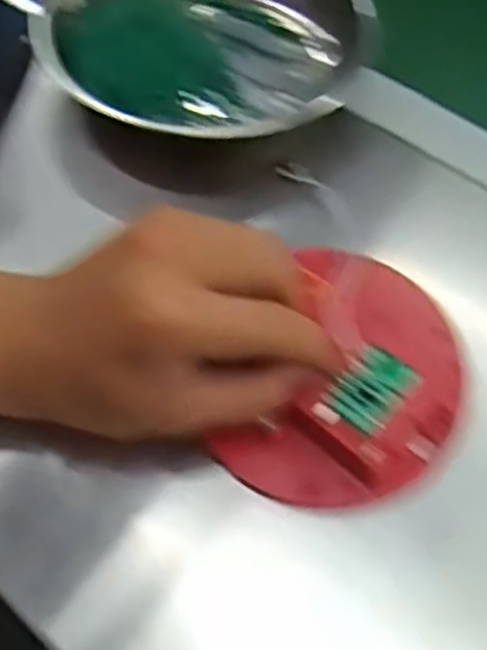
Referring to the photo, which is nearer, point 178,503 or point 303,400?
point 303,400

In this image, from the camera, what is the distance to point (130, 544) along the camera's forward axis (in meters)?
1.387

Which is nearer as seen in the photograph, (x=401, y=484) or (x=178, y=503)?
(x=401, y=484)

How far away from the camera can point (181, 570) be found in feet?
4.442

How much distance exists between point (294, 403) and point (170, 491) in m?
1.067

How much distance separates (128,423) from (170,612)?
3.829 ft

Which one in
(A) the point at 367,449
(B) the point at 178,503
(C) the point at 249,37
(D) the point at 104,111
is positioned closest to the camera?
(A) the point at 367,449

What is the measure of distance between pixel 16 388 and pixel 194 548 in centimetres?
110.6

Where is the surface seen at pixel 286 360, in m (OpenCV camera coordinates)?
(0.017, 0.014, 0.291)

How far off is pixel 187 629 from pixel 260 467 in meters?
1.151

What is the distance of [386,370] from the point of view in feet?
1.018

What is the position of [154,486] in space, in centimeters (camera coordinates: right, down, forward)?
(-14.8, 26.7, 127.5)

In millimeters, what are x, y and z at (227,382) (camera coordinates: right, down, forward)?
(-6, 21, 286)

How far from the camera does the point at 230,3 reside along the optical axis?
0.479 metres

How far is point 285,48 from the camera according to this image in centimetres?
46.6

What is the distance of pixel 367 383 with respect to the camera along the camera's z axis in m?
0.308

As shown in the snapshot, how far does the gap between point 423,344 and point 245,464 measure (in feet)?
0.314

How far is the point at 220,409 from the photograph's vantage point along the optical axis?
11.51 inches

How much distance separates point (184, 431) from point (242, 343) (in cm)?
4.5

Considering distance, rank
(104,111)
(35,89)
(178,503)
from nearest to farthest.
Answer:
(104,111)
(35,89)
(178,503)

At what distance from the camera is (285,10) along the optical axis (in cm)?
47.6

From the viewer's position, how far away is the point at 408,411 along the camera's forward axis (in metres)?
0.303

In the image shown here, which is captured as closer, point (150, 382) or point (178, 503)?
point (150, 382)
